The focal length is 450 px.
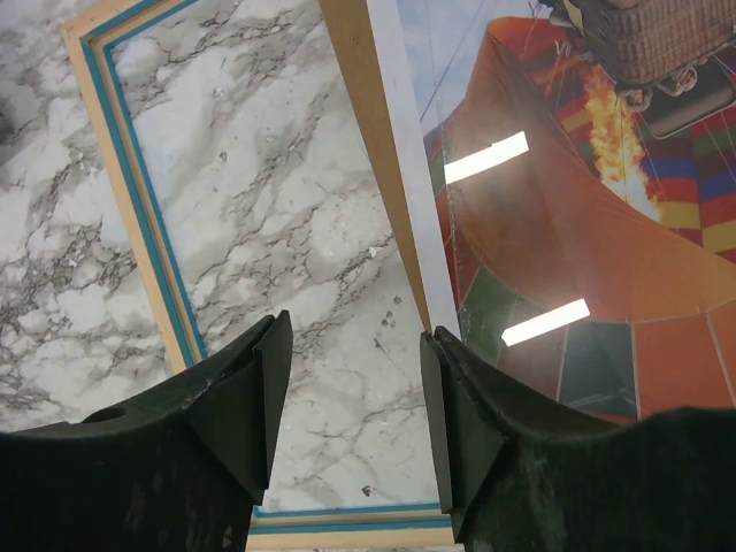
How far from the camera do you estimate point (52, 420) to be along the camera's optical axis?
44.3 centimetres

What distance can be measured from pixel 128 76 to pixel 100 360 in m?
0.247

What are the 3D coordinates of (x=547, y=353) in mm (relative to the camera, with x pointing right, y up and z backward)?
(102, -43, -259)

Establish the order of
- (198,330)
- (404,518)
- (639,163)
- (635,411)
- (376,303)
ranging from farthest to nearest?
(198,330)
(404,518)
(376,303)
(635,411)
(639,163)

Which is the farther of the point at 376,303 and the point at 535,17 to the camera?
the point at 376,303

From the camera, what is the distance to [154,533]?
0.068 meters

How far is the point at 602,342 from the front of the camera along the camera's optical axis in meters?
0.253

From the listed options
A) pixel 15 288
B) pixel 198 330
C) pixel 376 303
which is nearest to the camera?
pixel 376 303

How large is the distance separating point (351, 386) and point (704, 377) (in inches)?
8.65

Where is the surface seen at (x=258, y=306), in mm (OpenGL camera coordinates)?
(-87, -21, -347)

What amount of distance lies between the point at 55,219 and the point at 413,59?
0.342 meters

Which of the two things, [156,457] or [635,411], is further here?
[635,411]

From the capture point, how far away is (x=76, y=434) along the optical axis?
6.2 cm

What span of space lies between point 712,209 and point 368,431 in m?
0.257

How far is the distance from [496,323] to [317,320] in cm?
13.3

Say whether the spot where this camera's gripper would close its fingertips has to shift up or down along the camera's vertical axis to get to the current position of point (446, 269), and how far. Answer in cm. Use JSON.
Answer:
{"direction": "up", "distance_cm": 2.5}

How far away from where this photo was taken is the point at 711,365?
24.5cm

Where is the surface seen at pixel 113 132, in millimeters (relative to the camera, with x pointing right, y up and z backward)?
(-202, 114, -349)

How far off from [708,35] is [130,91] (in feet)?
1.233

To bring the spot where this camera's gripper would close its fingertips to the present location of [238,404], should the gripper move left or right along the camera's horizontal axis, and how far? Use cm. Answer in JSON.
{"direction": "left", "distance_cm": 2.6}

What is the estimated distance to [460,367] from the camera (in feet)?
0.342

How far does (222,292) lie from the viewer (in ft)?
1.163

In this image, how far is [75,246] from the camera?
392 millimetres

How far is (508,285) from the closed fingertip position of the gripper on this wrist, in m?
0.137

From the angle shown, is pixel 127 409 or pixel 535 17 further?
pixel 535 17

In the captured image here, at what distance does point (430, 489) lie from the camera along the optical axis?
1.085ft

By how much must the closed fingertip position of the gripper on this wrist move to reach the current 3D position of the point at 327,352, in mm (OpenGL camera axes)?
(-27, -35, -186)
